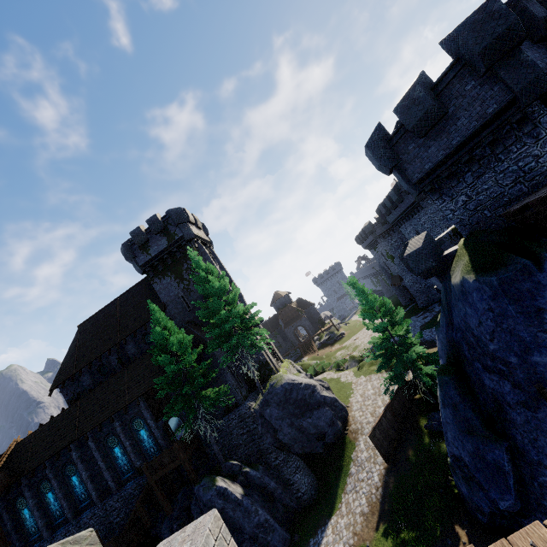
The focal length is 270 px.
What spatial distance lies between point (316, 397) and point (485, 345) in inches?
554

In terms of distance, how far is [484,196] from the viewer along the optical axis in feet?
39.2

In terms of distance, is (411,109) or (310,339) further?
(310,339)

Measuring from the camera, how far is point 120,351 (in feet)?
94.8

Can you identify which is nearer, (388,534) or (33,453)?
(388,534)

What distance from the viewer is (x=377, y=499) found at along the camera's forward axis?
1611cm

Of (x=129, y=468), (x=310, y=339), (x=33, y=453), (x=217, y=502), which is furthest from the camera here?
(x=310, y=339)

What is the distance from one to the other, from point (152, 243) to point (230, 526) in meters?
24.8

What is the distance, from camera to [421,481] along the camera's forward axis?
15.8 metres

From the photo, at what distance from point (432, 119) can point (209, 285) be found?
1795 centimetres

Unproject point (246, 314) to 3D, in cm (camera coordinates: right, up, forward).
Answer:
(-221, -334, 2247)

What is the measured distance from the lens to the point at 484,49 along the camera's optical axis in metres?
9.27

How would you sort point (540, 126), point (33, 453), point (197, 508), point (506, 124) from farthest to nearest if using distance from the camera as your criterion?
point (33, 453) → point (197, 508) → point (506, 124) → point (540, 126)

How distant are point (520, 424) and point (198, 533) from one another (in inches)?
481

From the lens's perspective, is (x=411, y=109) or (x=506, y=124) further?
(x=411, y=109)

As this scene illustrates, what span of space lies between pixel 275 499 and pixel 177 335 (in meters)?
14.0

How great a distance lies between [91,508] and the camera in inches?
974

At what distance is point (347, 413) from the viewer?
915 inches

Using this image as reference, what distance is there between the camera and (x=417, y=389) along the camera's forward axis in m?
21.5

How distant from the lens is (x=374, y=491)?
16.6 m

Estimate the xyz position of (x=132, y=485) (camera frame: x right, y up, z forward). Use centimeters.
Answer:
(-1231, -1860, 2395)

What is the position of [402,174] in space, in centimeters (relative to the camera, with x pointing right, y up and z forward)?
(649, 498, 1380)

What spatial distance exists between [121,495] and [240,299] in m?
20.6
